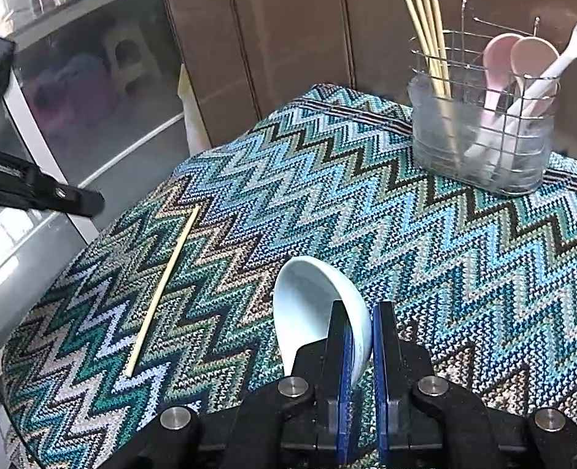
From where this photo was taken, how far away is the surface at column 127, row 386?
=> About 274 millimetres from the camera.
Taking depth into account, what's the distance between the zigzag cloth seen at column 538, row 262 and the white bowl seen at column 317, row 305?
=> Around 221 millimetres.
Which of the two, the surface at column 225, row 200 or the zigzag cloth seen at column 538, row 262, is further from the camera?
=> The surface at column 225, row 200, I'd say.
